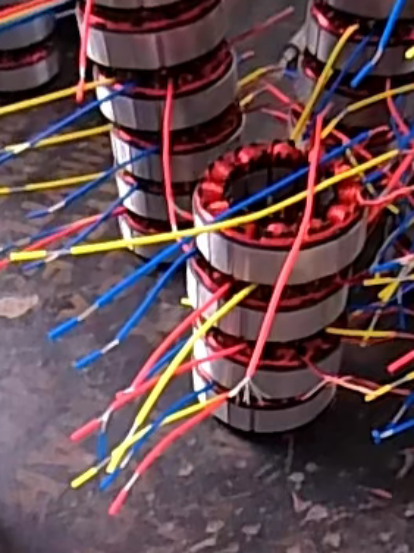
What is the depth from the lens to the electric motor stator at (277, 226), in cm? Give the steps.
Edges: (192, 212), (367, 212)
Physical span parallel to the image plane ≈ 8.9 cm
Span in the image = 367 - 192 = 175 px
Focal length ≈ 820 px
Distance = focal length * physical span / span in the image = 820 * 8.9 / 175 = 41.7 cm
